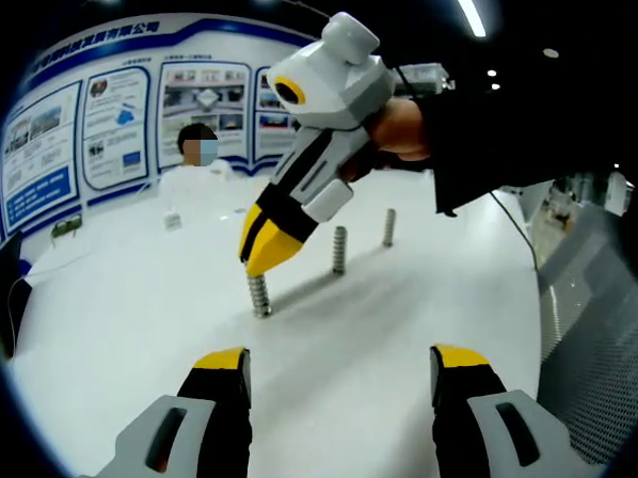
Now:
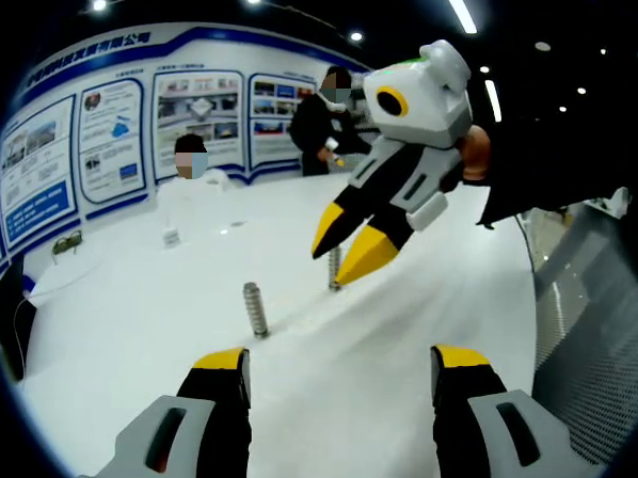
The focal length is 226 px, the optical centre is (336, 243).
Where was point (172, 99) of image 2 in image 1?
[178, 89]
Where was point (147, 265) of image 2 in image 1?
[148, 246]
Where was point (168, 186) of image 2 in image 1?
[170, 174]
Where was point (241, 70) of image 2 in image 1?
[249, 63]
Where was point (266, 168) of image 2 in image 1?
[269, 161]
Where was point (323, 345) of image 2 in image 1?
[323, 325]
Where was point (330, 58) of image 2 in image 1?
hidden
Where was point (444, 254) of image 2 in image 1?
[444, 247]
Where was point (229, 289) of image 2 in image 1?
[230, 270]
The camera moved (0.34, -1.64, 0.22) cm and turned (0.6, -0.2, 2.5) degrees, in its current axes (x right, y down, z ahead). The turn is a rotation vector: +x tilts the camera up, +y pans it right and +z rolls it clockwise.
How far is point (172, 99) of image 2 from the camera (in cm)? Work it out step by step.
Match in image 1: (178, 89)
Lens distortion: too large to triangulate
Depth by eye ~ 129.9 cm
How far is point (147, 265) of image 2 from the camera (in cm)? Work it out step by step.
Match in image 1: (148, 246)
Lens distortion: too large to triangulate
Depth by eye ~ 31.5 cm
